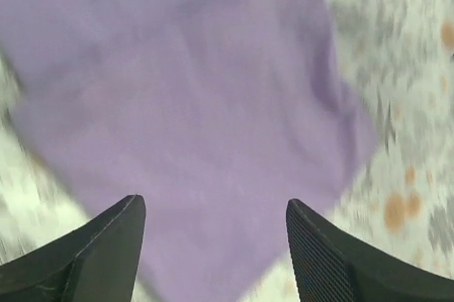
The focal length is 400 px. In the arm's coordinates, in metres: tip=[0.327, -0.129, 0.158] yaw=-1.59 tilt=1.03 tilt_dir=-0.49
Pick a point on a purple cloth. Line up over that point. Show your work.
Purple cloth: pixel (201, 100)
Spot straight below the gripper: (80, 181)
Offset right in the picture ≈ 0.098 m
Offset up in the picture ≈ 0.063 m
Picture right, in the arm's axes = (cos(yaw), sin(yaw)) = (cos(-1.59), sin(-1.59)) = (-0.019, -1.000)
Picture up, in the arm's axes = (-sin(yaw), cos(yaw)) = (1.000, -0.019)
Move = offset right × picture right + offset up × picture up = 0.098 × (-0.019, -1.000) + 0.063 × (1.000, -0.019) = (0.061, -0.099) m
New position = tip + move = (0.327, -0.129) + (0.061, -0.099) = (0.388, -0.228) m
Distance to move = √(0.061² + (-0.099)²) = 0.116 m
Lined up before the move (within 0.02 m)? 0.116 ≥ 0.02, so no
